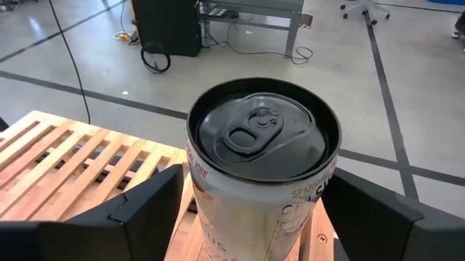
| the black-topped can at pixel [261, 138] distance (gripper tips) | 2.9 cm |
